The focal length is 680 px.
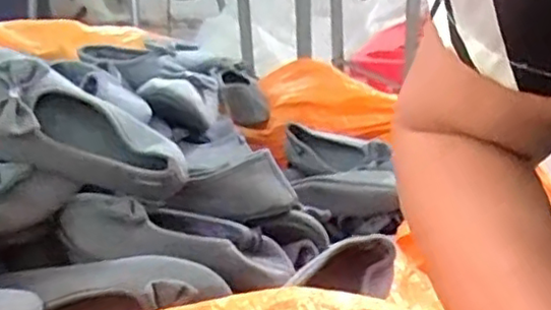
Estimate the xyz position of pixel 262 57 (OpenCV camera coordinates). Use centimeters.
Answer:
(-4.1, -31.5, 219.3)

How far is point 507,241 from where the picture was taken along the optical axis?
0.320m

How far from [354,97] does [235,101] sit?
0.199 m

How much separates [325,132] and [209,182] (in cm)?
39.2

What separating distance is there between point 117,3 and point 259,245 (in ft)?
7.651

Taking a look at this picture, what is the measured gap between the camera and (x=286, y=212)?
78.0cm

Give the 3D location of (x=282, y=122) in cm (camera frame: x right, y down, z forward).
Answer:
(1.1, -5.4, 112.8)

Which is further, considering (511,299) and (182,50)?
(182,50)

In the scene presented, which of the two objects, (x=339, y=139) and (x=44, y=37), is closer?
(x=339, y=139)

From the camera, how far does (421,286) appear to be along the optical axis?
0.690 metres

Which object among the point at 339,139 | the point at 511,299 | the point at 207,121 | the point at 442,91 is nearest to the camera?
the point at 511,299

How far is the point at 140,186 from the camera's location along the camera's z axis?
0.680 metres

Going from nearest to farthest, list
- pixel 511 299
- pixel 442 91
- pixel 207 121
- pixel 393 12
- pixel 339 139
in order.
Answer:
pixel 511 299
pixel 442 91
pixel 207 121
pixel 339 139
pixel 393 12

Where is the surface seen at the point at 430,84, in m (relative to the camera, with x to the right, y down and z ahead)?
(0.085, -0.039, 0.374)

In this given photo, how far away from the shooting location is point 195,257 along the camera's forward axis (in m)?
0.651

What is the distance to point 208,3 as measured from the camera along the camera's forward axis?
2.746 m

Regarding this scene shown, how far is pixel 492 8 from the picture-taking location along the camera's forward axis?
29.7cm

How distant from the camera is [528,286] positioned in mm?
300

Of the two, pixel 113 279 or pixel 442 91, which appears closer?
pixel 442 91

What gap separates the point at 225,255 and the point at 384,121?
511mm

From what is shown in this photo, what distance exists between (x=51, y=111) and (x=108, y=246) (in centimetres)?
14.0

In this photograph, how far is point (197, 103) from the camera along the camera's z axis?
848mm

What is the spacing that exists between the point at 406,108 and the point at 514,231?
0.311 feet
